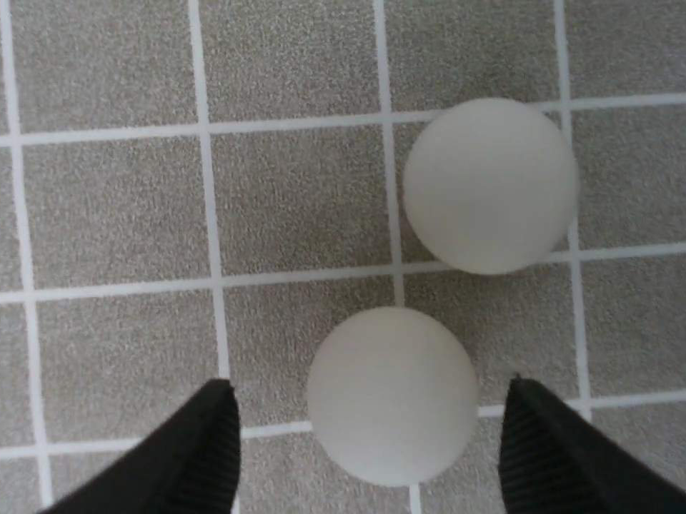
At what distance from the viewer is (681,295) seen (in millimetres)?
173

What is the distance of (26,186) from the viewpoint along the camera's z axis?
16.9cm

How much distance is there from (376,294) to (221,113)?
63 millimetres

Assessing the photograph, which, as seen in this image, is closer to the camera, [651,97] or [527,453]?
[527,453]

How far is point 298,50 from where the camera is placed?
17.0 centimetres

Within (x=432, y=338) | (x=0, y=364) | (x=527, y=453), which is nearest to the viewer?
(x=527, y=453)

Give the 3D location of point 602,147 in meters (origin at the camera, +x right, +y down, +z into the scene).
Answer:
(0.070, -0.029, 0.172)

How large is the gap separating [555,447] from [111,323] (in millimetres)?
121

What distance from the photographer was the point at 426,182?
0.143 meters

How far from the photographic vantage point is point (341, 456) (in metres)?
0.142

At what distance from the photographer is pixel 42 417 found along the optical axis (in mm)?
169

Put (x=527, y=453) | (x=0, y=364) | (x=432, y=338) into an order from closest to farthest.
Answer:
(x=527, y=453), (x=432, y=338), (x=0, y=364)

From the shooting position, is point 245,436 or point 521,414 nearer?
point 521,414

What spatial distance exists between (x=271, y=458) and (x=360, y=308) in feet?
0.151

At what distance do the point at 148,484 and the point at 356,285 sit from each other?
0.319 ft

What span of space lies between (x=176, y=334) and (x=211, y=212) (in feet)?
0.109

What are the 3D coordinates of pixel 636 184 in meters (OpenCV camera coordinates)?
(0.079, -0.019, 0.173)

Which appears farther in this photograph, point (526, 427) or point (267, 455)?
point (267, 455)

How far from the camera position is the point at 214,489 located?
99 mm

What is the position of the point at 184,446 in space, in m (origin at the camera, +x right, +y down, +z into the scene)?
(-0.022, 0.026, 0.090)

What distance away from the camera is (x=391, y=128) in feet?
0.561

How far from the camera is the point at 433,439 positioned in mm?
139

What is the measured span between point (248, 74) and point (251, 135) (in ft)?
0.052
